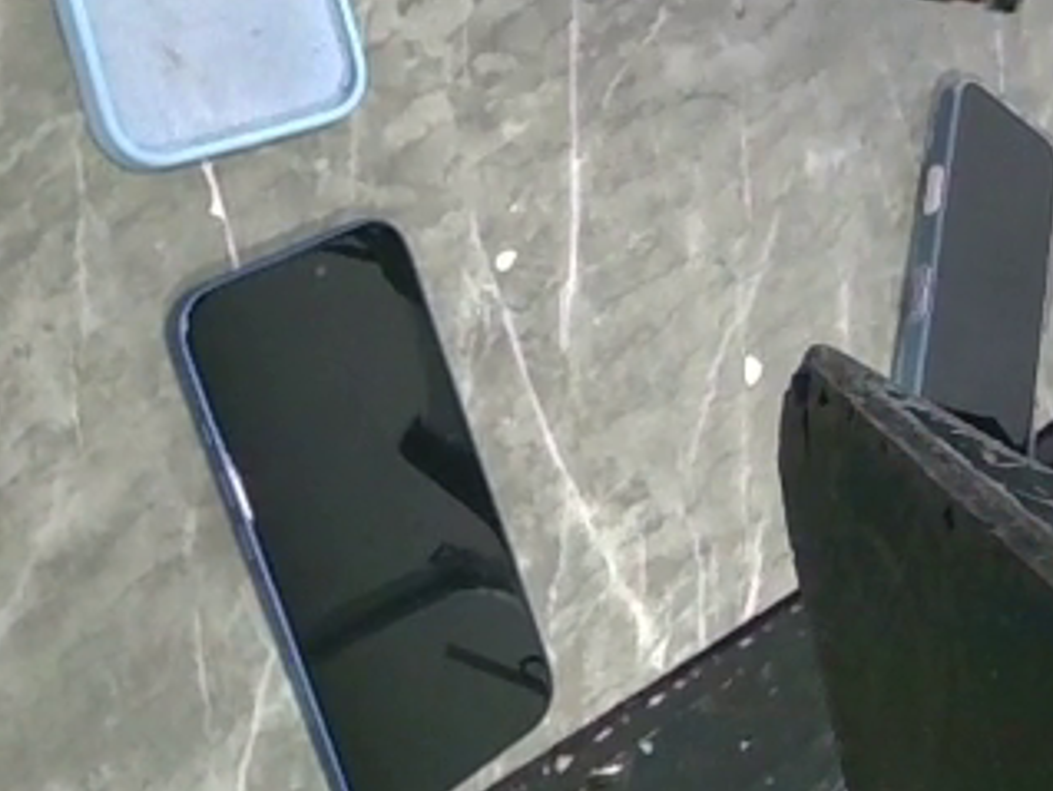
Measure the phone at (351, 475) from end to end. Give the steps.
Real span ≈ 14.7 cm
Edge pixels: (274, 255), (460, 782)
Apparent span = √((460 - 274)² + (782 - 255)²) = 559 px
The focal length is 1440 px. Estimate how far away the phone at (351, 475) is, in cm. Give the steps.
Depth = focal length × real span / apparent span = 1440 × 14.7 / 559 = 37.9 cm
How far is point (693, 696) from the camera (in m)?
0.430
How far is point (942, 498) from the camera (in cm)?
10.3
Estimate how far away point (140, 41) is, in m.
0.350
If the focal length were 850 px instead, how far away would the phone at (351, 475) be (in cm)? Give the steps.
Depth = focal length × real span / apparent span = 850 × 14.7 / 559 = 22.4 cm
